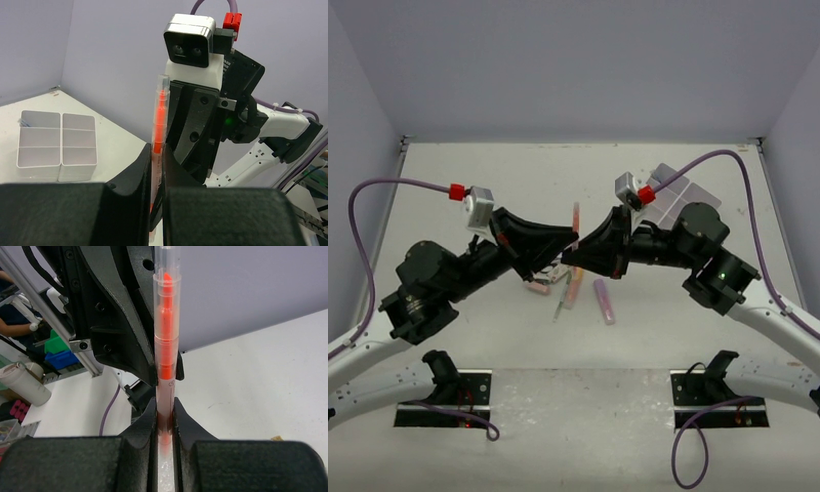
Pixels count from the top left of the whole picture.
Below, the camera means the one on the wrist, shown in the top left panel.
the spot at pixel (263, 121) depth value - 32.3 cm.
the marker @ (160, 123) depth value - 13.3 cm.
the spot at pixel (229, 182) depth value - 51.0 cm.
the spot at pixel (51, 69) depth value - 85.3 cm.
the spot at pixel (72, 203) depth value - 3.9 cm.
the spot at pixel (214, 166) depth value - 83.9 cm.
